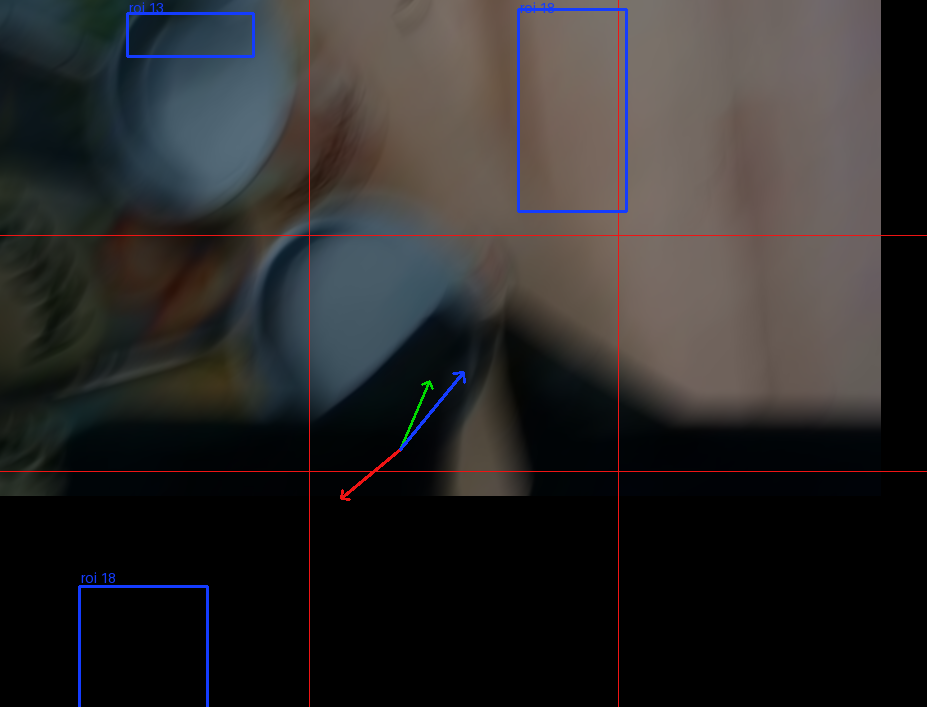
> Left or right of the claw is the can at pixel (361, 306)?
Left
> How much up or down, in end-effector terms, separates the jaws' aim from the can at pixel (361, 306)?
5 millimeters up
